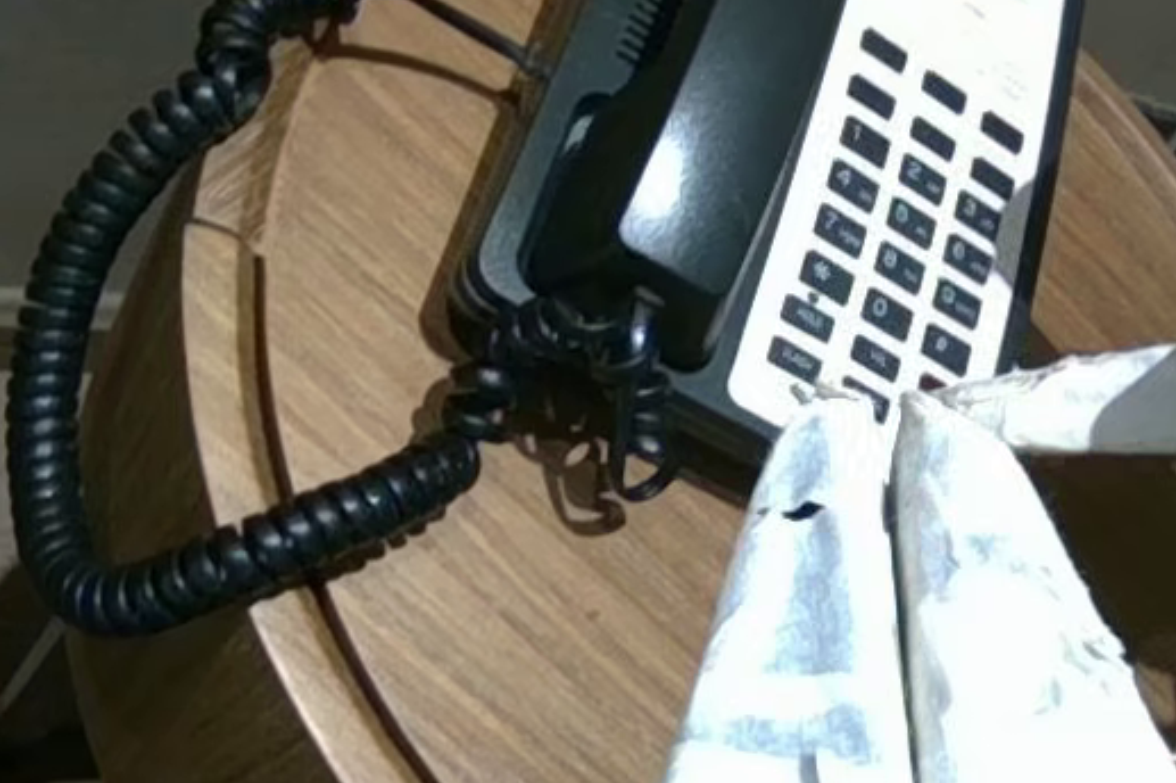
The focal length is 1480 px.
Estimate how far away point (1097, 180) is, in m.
0.55
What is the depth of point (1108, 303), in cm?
52.8
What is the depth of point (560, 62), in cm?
37.3
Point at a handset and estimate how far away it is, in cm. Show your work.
Pixel: (694, 128)
Edges: (667, 4), (824, 65)
Size in pixels = sqrt((824 - 667)^2 + (65 - 4)^2) = 168 px
Actual size: about 4.3 cm
Distance = focal length * actual size / size in pixels = 1480 * 4.3 / 168 = 37.9 cm
